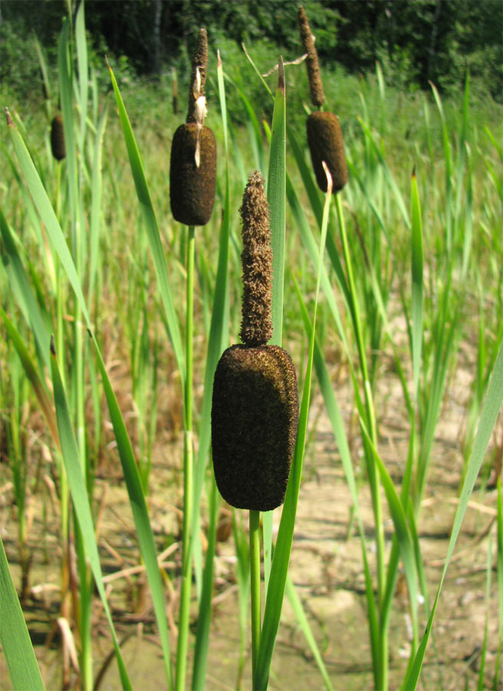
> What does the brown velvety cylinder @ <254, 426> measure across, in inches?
About 1.3 in
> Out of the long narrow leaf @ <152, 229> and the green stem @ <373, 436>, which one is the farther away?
The green stem
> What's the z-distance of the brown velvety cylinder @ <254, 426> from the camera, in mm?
About 377 mm
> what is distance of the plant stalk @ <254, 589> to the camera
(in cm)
About 40.1 cm
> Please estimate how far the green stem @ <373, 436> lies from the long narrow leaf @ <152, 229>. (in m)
About 0.251 m
